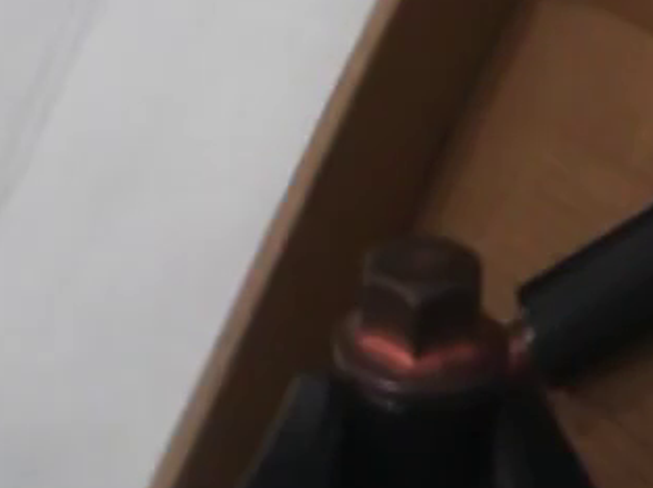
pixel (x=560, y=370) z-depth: 0.209 meters
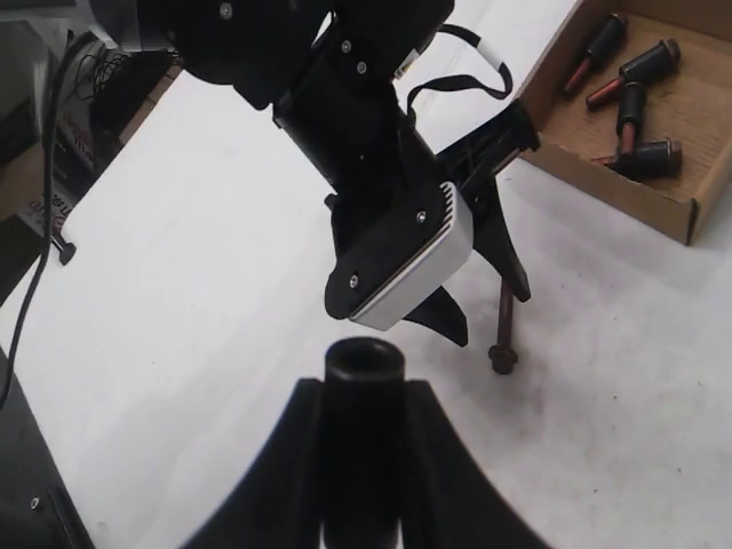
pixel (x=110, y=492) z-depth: 0.440 meters
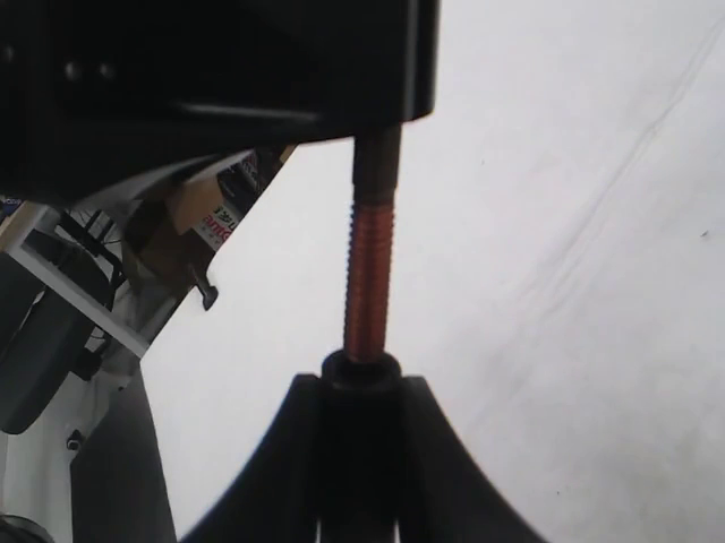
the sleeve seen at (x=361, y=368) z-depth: 0.108 meters
